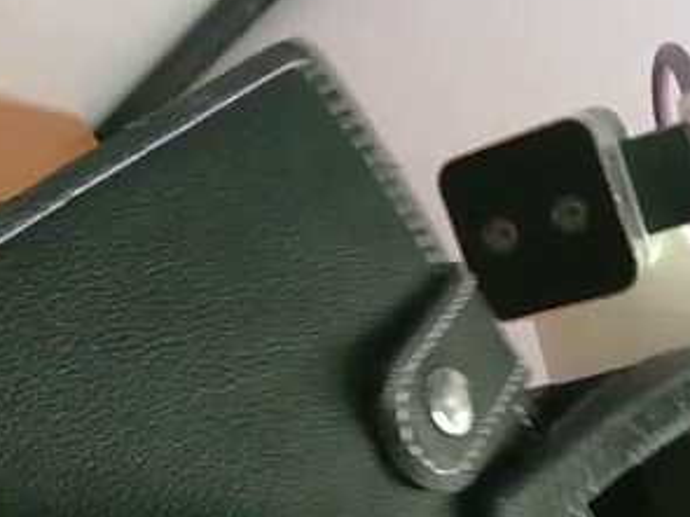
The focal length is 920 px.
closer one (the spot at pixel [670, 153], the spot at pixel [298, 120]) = spot at pixel [298, 120]
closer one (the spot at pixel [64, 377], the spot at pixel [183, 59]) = spot at pixel [64, 377]
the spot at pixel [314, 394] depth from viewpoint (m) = 0.117
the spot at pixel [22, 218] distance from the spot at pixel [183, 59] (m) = 0.835
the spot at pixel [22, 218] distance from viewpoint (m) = 0.106
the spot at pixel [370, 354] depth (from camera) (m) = 0.122
